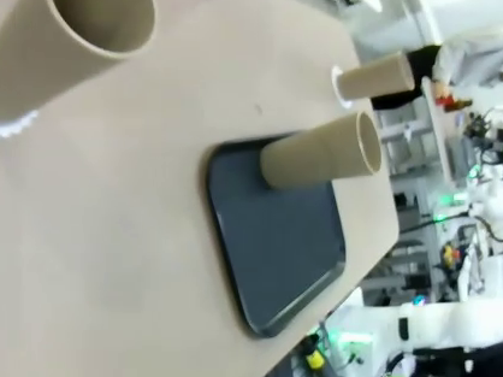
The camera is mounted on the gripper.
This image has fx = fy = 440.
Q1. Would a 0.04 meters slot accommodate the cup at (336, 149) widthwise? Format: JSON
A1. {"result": false}

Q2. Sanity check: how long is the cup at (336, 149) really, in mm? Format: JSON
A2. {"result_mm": 173}

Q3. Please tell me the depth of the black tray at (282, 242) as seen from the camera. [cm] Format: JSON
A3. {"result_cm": 64}

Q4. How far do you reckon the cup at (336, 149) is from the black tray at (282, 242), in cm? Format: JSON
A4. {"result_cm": 17}

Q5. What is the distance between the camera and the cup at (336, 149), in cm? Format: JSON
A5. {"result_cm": 54}

